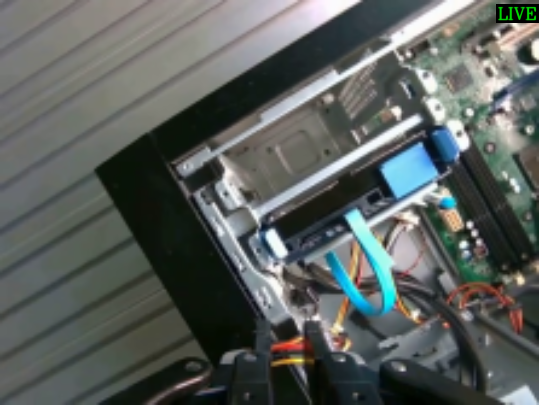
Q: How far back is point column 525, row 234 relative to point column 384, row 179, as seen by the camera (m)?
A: About 0.127m
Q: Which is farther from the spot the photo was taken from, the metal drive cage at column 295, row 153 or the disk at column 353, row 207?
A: The metal drive cage
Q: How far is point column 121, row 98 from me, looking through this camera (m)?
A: About 0.343m
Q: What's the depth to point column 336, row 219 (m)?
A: About 0.185m
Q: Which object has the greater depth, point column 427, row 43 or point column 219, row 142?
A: Point column 427, row 43
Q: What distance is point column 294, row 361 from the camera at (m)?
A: About 0.165m
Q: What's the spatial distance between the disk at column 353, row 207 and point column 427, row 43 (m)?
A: About 0.211m
